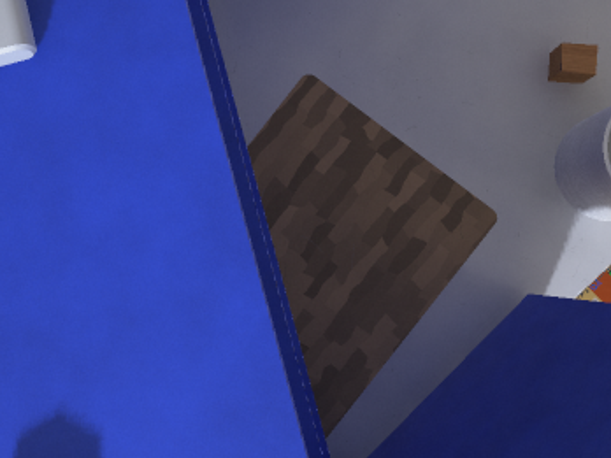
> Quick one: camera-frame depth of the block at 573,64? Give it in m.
It's about 0.61 meters away.
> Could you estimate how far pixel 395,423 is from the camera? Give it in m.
The depth is 0.63 meters.
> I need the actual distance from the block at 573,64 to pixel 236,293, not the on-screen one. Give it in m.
Estimated: 0.43 meters.
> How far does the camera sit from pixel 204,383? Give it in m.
That's 0.28 meters.
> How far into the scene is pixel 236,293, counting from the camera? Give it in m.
0.29 meters.
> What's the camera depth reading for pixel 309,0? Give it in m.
0.64 meters.
